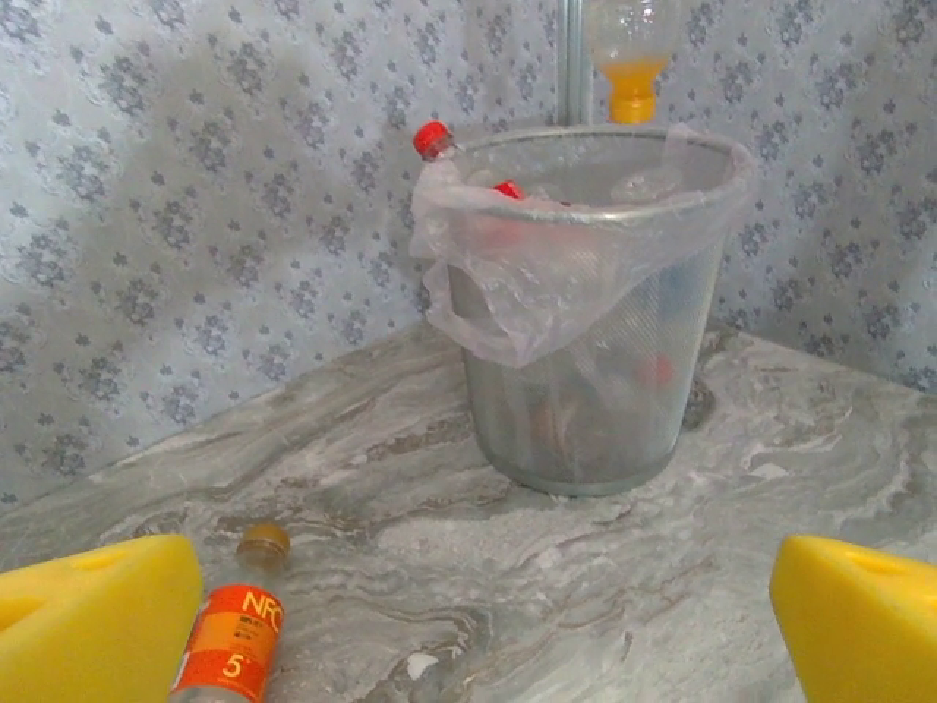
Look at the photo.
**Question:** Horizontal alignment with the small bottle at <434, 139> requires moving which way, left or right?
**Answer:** Should be left.

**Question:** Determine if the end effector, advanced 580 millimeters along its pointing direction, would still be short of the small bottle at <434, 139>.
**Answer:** no

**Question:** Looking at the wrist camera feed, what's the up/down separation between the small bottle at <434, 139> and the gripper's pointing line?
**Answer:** Roughly 26 millimeters up.

